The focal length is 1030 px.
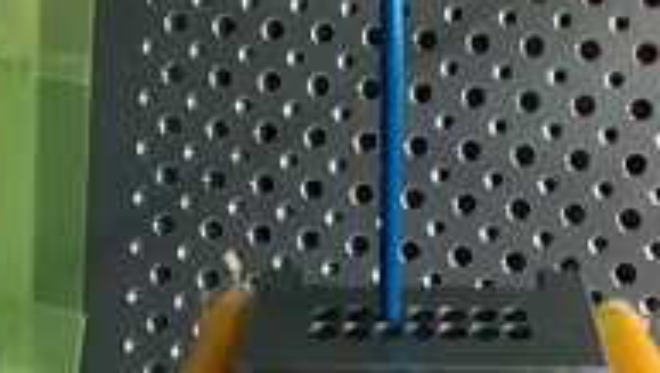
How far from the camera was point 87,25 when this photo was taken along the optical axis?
419 millimetres

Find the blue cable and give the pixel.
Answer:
(394, 53)

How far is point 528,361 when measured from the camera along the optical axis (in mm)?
104

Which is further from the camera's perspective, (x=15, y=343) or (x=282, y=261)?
(x=15, y=343)

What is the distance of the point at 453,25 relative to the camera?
37.8 centimetres

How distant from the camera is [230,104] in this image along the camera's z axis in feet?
1.33

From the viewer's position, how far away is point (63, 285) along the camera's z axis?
1.412 feet

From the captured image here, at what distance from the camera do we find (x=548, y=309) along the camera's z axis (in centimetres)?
11.3

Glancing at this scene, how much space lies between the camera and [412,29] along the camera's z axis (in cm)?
38.2

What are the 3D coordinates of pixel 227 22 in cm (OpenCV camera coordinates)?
(-4.0, -6.4, 40.7)

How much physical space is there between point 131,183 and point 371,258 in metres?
0.10

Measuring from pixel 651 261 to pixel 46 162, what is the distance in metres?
0.24

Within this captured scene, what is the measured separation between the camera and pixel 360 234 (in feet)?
1.29

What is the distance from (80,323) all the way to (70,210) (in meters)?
0.05

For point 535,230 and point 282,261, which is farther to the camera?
point 282,261

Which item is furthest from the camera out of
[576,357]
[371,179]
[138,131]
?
[138,131]

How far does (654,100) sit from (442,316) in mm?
270

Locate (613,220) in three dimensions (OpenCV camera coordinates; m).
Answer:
(0.103, 0.012, 0.366)
